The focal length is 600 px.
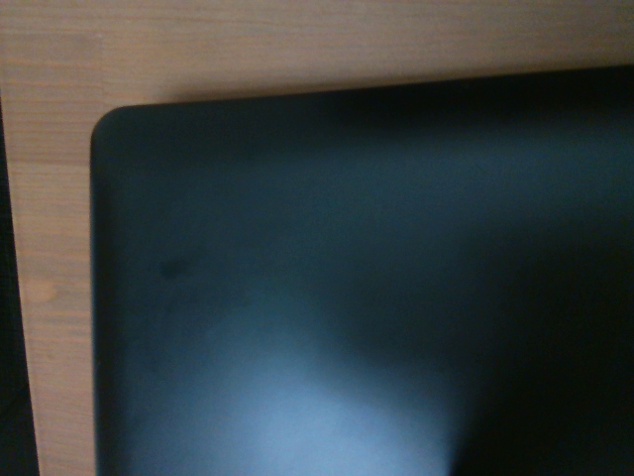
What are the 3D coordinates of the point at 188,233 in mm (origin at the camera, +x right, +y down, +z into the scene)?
(-41, 0, 189)

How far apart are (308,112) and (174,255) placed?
62 mm

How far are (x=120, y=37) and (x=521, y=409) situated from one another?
179mm

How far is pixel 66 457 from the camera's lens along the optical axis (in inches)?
10.29

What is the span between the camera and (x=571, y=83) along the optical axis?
171mm

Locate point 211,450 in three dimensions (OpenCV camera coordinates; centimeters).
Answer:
(-3.6, 7.3, 20.2)

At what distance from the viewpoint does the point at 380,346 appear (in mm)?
184

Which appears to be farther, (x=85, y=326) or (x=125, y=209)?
(x=85, y=326)

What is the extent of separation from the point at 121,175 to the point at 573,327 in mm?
144

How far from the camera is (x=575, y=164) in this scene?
16.5 cm

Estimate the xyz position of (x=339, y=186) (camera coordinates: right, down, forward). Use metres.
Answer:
(0.006, -0.014, 0.178)

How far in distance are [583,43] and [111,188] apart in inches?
5.95

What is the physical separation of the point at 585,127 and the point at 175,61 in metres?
0.133

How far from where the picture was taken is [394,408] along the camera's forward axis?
0.612 feet

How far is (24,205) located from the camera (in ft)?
0.769

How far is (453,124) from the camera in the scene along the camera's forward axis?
17.2cm

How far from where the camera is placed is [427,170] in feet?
0.567

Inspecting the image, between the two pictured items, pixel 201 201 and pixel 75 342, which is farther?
pixel 75 342

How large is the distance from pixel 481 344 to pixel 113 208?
0.122 metres

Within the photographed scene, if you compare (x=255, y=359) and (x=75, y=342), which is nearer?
(x=255, y=359)

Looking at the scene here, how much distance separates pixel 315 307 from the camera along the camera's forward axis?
0.186m
